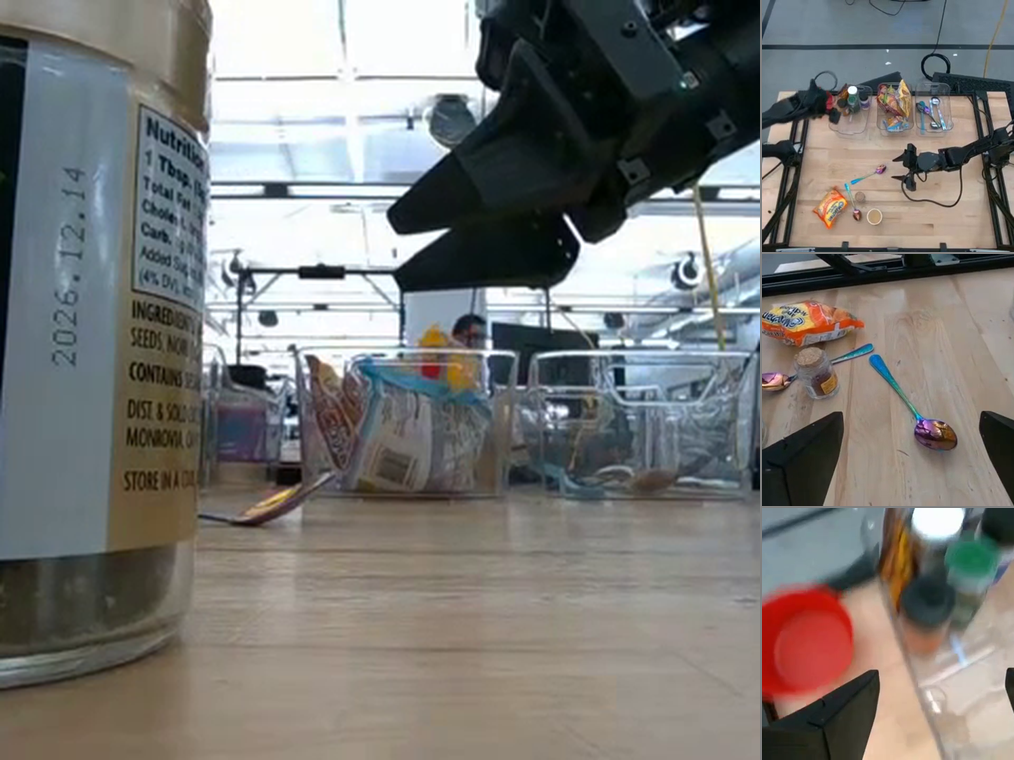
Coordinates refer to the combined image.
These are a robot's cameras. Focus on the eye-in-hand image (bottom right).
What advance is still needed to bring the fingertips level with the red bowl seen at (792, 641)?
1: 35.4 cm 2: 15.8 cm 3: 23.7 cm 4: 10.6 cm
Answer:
2
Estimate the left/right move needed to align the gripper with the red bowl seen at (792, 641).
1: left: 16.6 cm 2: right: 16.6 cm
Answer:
1
